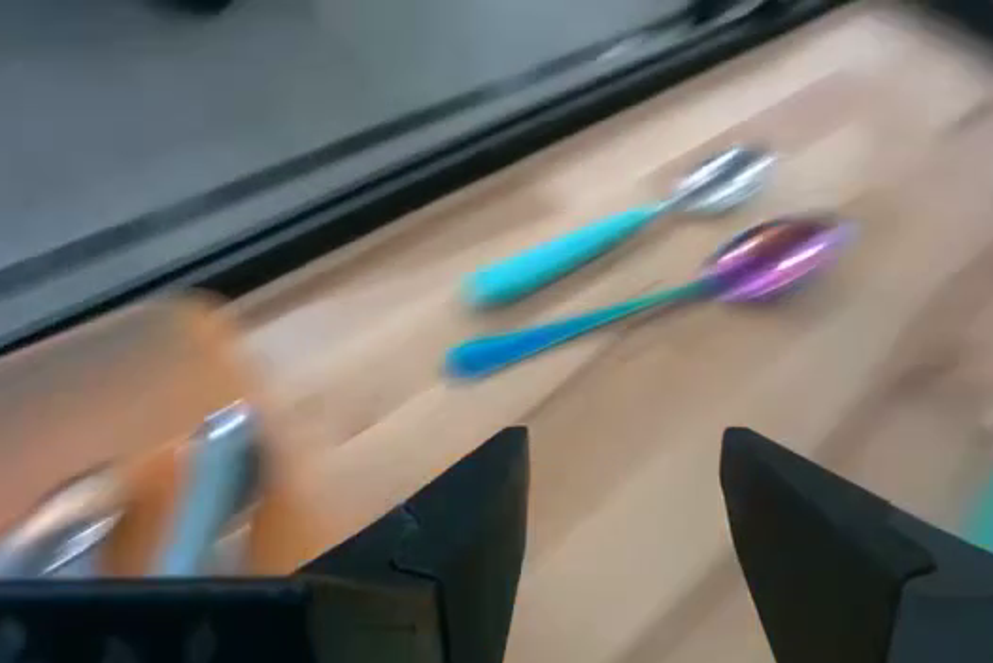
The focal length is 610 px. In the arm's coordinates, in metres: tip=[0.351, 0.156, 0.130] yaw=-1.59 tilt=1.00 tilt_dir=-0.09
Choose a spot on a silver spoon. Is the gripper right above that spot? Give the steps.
Silver spoon: pixel (48, 546)
Spot straight below the gripper: (562, 626)
Offset right in the picture ~ -0.178 m
Offset up in the picture ~ 0.020 m
Picture right, in the arm's axes = (cos(yaw), sin(yaw)) = (cos(-1.59), sin(-1.59)) = (-0.019, -1.000)
Picture up, in the arm's axes = (-sin(yaw), cos(yaw)) = (1.000, -0.019)
Move = offset right * picture right + offset up * picture up = -0.178 * (-0.019, -1.000) + 0.020 * (1.000, -0.019) = (0.023, 0.178) m
Target = tip + move = (0.351, 0.156) + (0.023, 0.178) = (0.374, 0.334) m
Distance to move = sqrt(0.023**2 + 0.178**2) = 0.179 m
Lined up (within 0.02 m)? 0.179 >= 0.02, so no
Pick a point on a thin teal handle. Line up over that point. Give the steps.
Thin teal handle: pixel (518, 274)
Spot straight below the gripper: (562, 626)
Offset right in the picture ~ -0.024 m
Offset up in the picture ~ 0.154 m
Picture right, in the arm's axes = (cos(yaw), sin(yaw)) = (cos(-1.59), sin(-1.59)) = (-0.019, -1.000)
Picture up, in the arm's axes = (-sin(yaw), cos(yaw)) = (1.000, -0.019)
Move = offset right * picture right + offset up * picture up = -0.024 * (-0.019, -1.000) + 0.154 * (1.000, -0.019) = (0.154, 0.021) m
Target = tip + move = (0.351, 0.156) + (0.154, 0.021) = (0.505, 0.177) m
Distance to move = sqrt(0.154**2 + 0.021**2) = 0.155 m
Lined up to begin with (within 0.02 m)? 0.155 >= 0.02, so no
